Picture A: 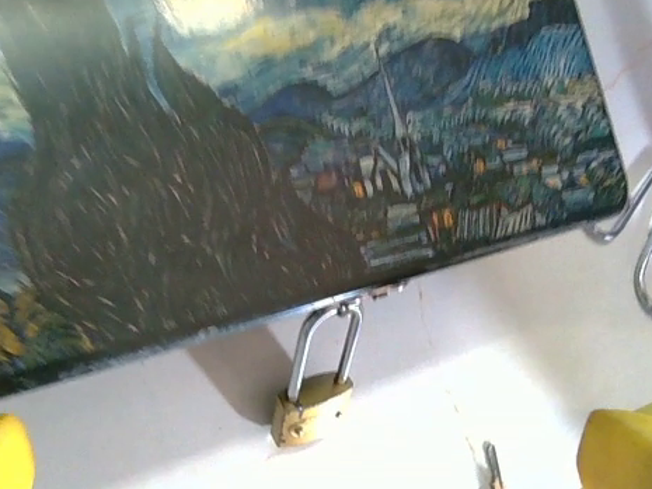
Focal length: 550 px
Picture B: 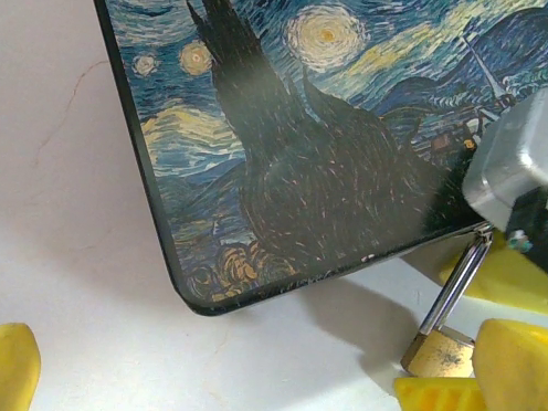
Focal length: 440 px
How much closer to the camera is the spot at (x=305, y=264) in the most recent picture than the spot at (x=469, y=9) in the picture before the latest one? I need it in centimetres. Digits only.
3.2
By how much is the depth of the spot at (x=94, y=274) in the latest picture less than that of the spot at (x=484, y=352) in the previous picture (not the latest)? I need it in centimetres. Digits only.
4.3
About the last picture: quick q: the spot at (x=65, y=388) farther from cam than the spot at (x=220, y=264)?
yes
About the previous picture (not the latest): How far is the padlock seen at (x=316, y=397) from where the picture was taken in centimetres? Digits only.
20.6
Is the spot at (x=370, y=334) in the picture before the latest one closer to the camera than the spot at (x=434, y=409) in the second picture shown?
no
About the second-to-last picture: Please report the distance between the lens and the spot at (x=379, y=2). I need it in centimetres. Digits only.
16.8
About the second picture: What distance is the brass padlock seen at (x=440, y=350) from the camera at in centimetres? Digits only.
20.9
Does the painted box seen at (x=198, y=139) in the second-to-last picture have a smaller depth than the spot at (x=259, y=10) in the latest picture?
yes
